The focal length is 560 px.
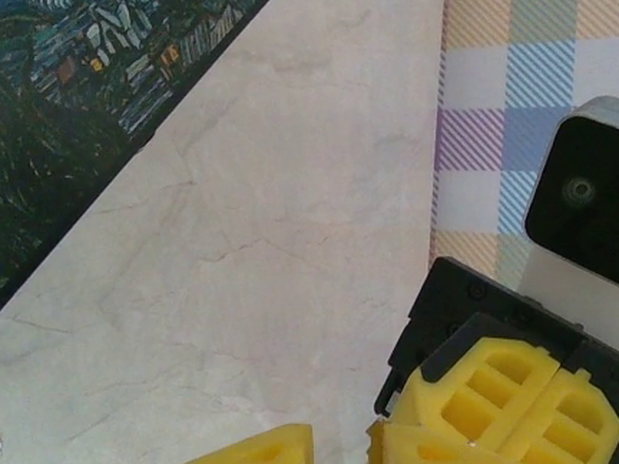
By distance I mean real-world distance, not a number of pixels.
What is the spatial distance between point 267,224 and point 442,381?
0.918ft

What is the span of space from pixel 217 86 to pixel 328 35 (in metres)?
0.16

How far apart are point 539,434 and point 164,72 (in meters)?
0.15

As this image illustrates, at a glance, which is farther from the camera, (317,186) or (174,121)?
(317,186)

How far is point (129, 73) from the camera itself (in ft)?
0.56

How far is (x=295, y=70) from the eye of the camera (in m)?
0.42

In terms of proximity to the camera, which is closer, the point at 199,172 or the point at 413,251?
the point at 199,172

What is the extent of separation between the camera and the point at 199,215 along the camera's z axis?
336 mm

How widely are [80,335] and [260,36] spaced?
0.22 meters

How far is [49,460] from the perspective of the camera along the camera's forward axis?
25.5cm

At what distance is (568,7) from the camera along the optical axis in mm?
735

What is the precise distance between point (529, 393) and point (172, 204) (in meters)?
0.23

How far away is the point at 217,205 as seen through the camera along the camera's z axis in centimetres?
34.9

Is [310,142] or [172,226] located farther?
[310,142]

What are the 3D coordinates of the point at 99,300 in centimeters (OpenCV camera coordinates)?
(-10.0, 3.3, 27.5)

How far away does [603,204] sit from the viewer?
14.5 cm

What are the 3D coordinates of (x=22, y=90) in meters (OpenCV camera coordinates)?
(-0.070, -0.035, 0.143)

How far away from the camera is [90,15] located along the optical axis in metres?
0.16

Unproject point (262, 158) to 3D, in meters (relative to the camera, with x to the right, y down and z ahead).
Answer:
(-0.031, -0.050, 0.389)

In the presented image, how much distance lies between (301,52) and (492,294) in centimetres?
30.3

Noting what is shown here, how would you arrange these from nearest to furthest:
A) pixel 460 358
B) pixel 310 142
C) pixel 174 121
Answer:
pixel 460 358
pixel 174 121
pixel 310 142

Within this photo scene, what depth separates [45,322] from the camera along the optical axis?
250mm

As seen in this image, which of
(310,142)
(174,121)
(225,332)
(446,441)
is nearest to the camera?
(446,441)
